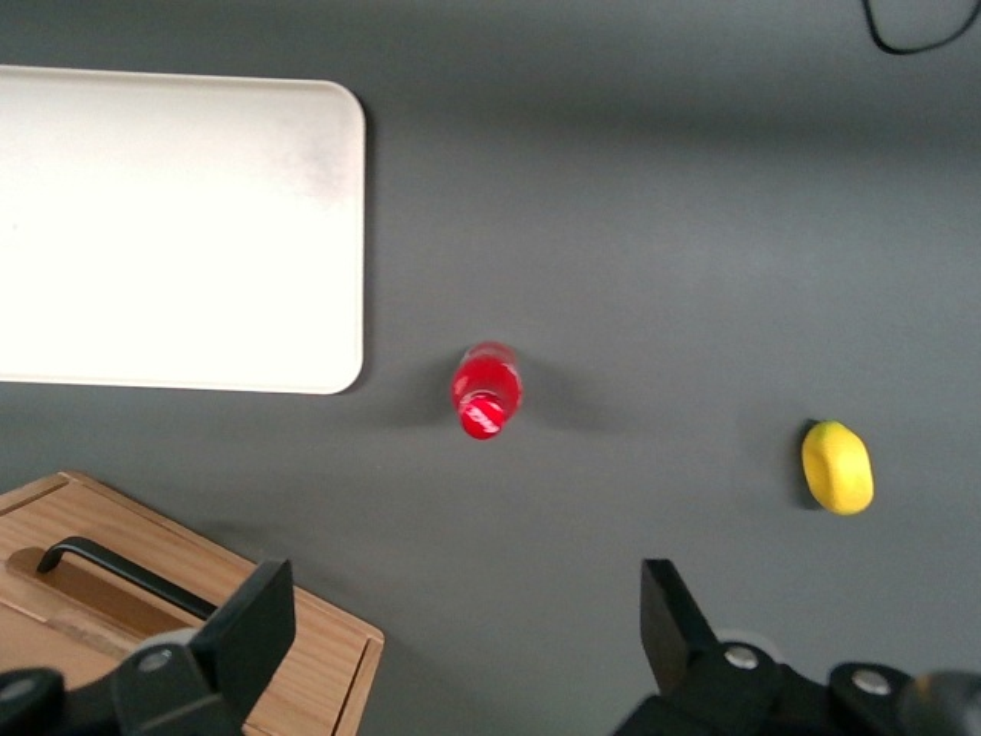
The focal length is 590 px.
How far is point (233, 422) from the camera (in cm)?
54.6
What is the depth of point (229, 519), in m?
0.560
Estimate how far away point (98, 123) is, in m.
0.503
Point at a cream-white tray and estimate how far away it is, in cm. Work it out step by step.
Location: (169, 230)
Edge pixels: (175, 387), (187, 76)
Apparent span = √((187 − 175)² + (387 − 76)²) = 311 px
Actual span ≈ 27.1 cm
Depth = focal length × actual span / apparent span = 590 × 27.1 / 311 = 51.4 cm
